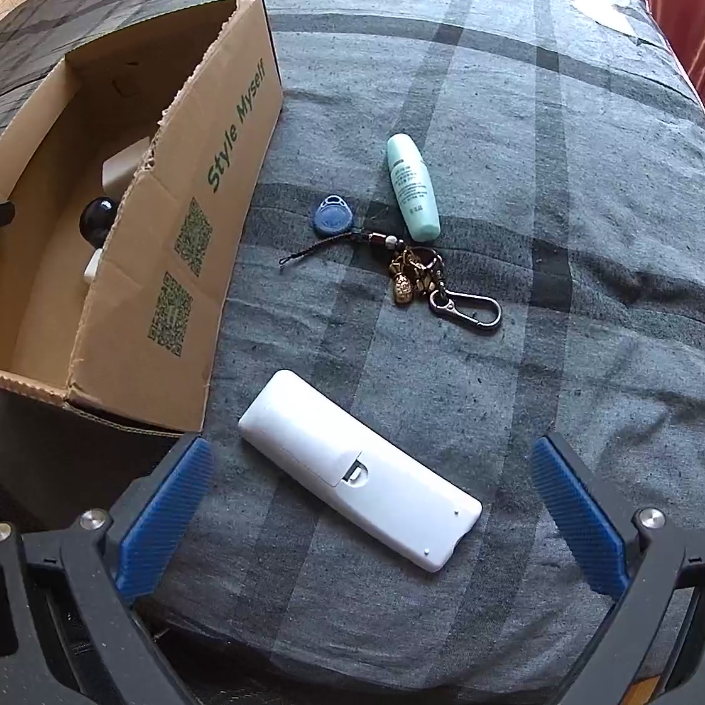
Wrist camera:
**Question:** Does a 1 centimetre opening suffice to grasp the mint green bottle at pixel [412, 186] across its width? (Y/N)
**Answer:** N.

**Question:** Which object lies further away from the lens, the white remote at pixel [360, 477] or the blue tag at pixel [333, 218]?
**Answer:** The blue tag.

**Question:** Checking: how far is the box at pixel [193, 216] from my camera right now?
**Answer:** About 17.7 centimetres.

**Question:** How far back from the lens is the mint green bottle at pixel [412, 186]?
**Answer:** About 23.5 centimetres.

